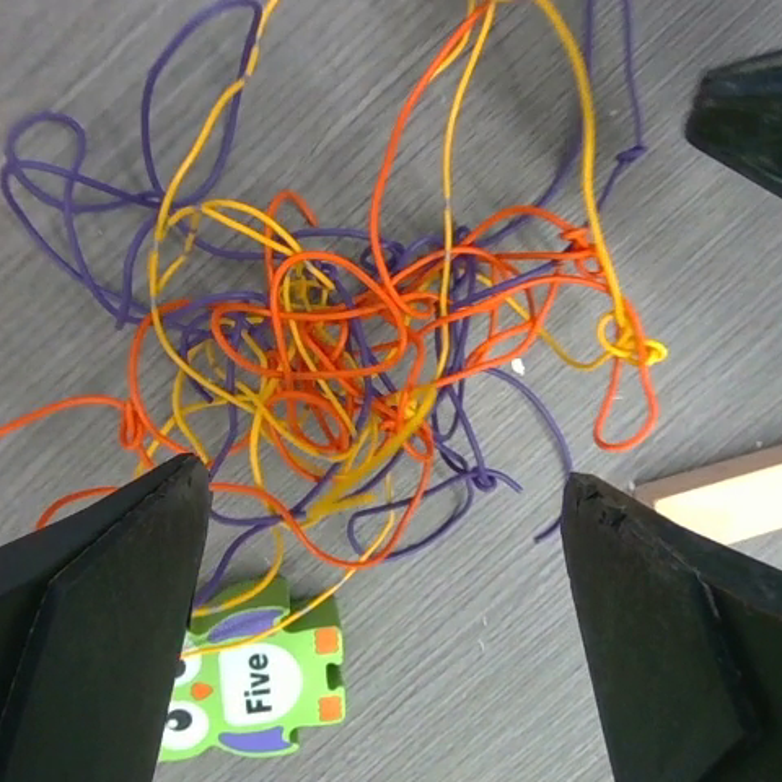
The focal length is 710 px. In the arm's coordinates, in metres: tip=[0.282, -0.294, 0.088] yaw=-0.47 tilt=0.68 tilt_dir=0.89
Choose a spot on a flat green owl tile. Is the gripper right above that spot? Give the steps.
Flat green owl tile: pixel (253, 685)
Going straight down, the gripper lands at: (350, 410)
Gap right in the picture ≈ -0.032 m
Gap up in the picture ≈ -0.086 m
Picture right, in the arm's axes = (cos(yaw), sin(yaw)) = (cos(-0.47), sin(-0.47)) = (0.892, -0.453)
Picture up, in the arm's axes = (-sin(yaw), cos(yaw)) = (0.453, 0.892)
Move = gap right × picture right + gap up × picture up = -0.032 × (0.892, -0.453) + (-0.086) × (0.453, 0.892) = (-0.068, -0.062) m
Target = tip + move = (0.282, -0.294) + (-0.068, -0.062) = (0.214, -0.356) m
Distance to move = √((-0.068)² + (-0.062)²) = 0.092 m
Lined up (within 0.02 m)? 0.092 ≥ 0.02, so no
